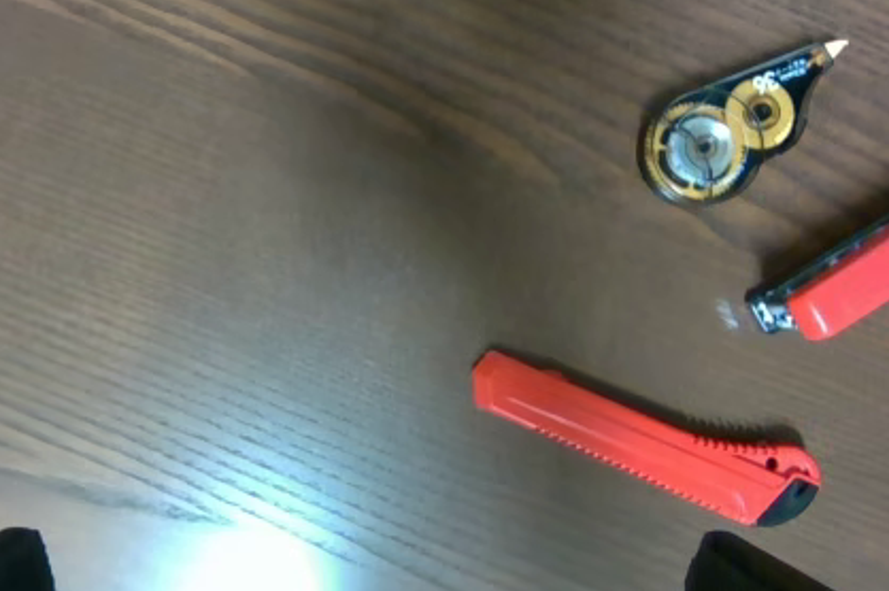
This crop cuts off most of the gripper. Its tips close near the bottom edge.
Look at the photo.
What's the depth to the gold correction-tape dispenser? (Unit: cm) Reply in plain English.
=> It's about 28.0 cm away.
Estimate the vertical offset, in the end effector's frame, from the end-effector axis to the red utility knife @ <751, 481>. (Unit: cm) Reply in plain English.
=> Shift 10.9 cm down.
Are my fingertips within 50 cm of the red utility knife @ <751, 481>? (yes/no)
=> yes
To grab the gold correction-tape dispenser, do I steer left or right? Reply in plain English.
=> Right, that's it.
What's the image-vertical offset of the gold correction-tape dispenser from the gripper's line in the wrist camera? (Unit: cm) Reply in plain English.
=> Go 2.3 cm up.
